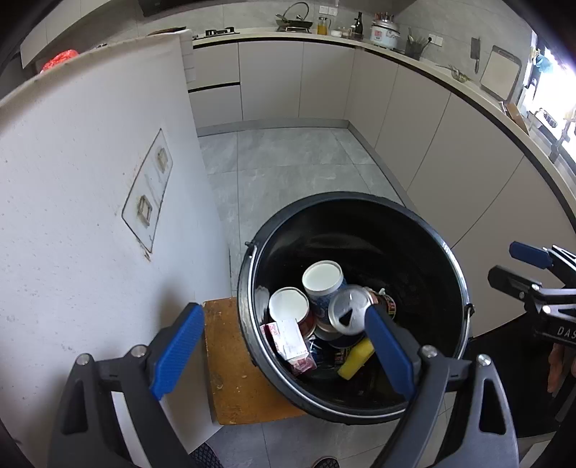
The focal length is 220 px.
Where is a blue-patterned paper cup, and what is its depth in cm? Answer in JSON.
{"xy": [323, 278], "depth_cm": 27.8}
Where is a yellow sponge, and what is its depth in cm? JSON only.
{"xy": [360, 353], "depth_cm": 25.6}
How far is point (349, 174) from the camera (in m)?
1.32
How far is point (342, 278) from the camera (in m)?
0.27
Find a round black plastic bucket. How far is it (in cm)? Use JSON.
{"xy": [381, 244], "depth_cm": 28.4}
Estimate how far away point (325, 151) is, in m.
1.45
